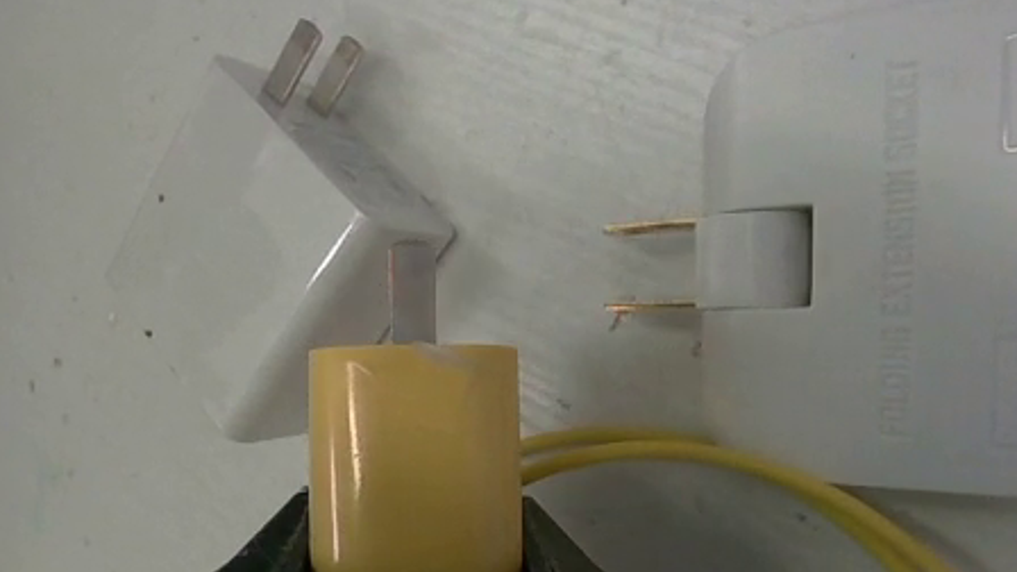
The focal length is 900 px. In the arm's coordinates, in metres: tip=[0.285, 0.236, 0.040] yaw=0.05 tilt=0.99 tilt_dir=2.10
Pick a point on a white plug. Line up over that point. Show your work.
White plug: at (915, 298)
Spot straight below the gripper: (507, 496)
Offset right in the picture ≈ 0.071 m
Offset up in the picture ≈ 0.034 m
Picture right, in the arm's axes = (cos(yaw), sin(yaw)) = (cos(0.05), sin(0.05)) = (0.999, 0.050)
Picture up, in the arm's axes = (-sin(yaw), cos(yaw)) = (-0.050, 0.999)
Move = offset right × picture right + offset up × picture up = 0.071 × (0.999, 0.050) + 0.034 × (-0.050, 0.999) = (0.069, 0.038) m
New position = tip + move = (0.285, 0.236) + (0.069, 0.038) = (0.354, 0.274) m
Length of the move = √(0.069² + 0.038²) = 0.079 m
Lined up before moving (within 0.02 m)? 0.079 ≥ 0.02, so no
